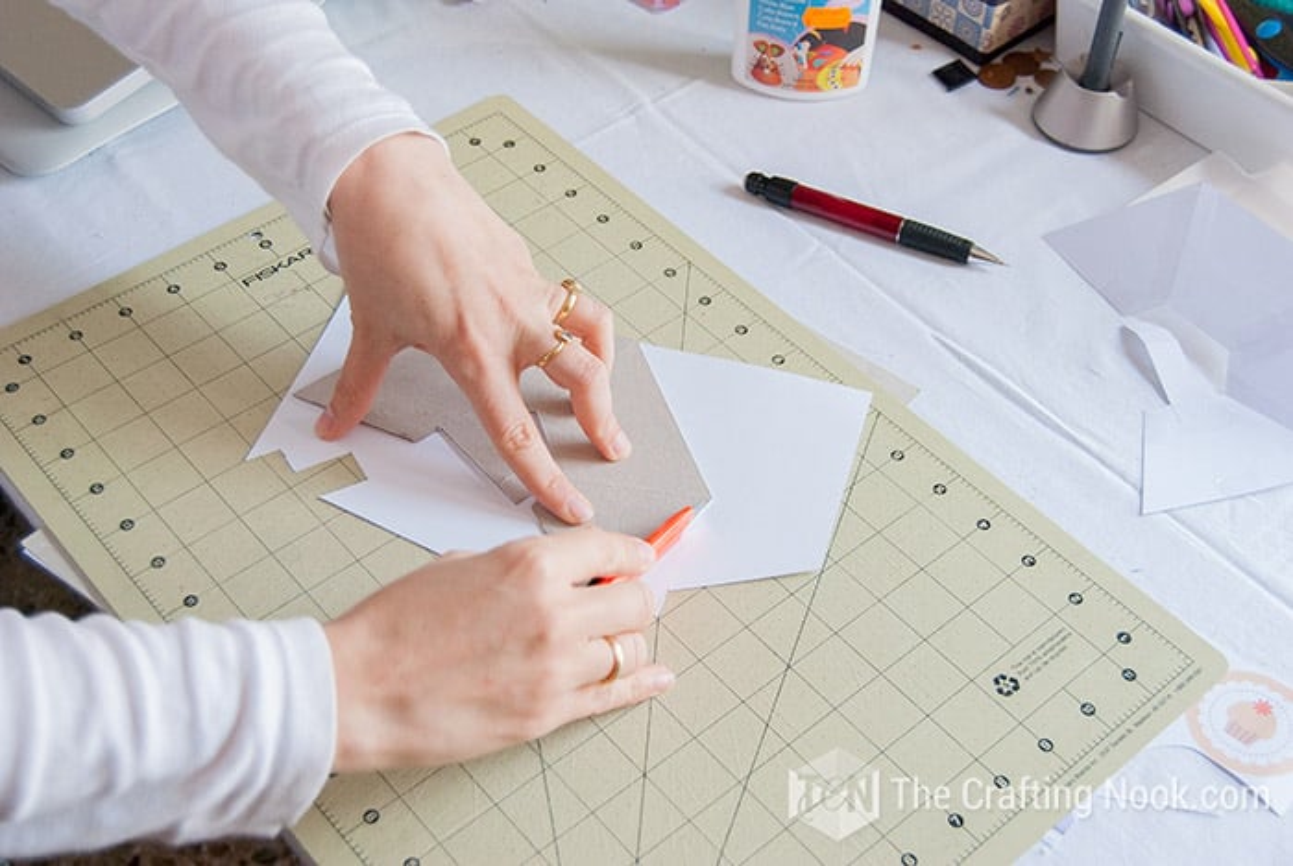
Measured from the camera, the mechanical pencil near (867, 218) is 106.7 centimetres away.
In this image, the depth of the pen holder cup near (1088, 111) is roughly 110.0 centimetres.
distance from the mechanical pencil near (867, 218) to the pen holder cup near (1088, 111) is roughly 13.9 centimetres
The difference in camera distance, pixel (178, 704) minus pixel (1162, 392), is -21.5 centimetres.
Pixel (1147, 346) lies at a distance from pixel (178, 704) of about 50.3 centimetres.
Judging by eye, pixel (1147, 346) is 101.8 centimetres from the camera.
